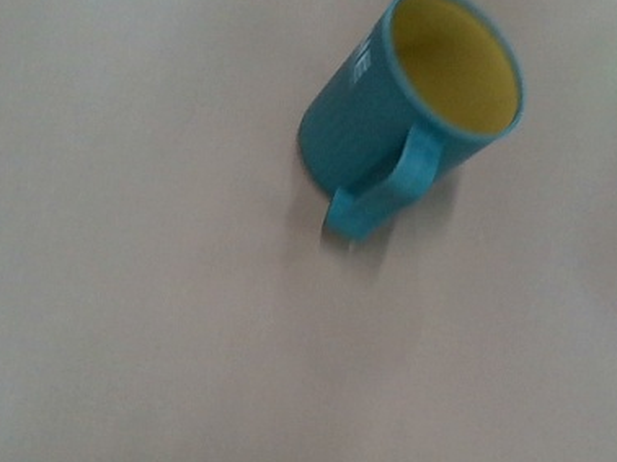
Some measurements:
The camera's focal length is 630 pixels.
**Given a maximum jaw aperture of 3 cm, is the cup narrow enough to be grasped between the jaws? Yes or no?**
No.

**Picture-wise, does getting the handle to the cup require moving it down or up?**
Up.

